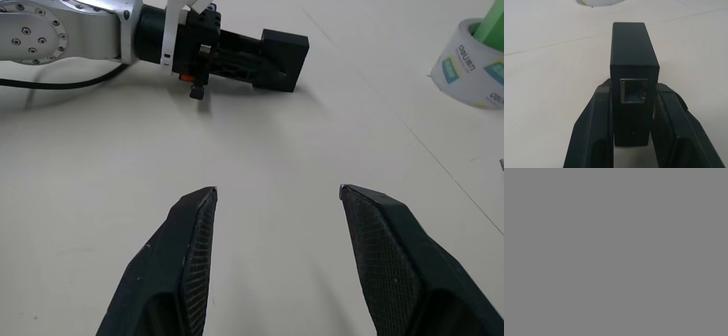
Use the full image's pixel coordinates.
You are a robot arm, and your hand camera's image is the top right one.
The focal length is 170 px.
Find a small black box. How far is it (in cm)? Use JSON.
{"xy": [633, 75], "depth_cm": 7.0}
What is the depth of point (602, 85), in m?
0.09
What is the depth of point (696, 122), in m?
0.06
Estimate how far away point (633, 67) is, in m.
0.07
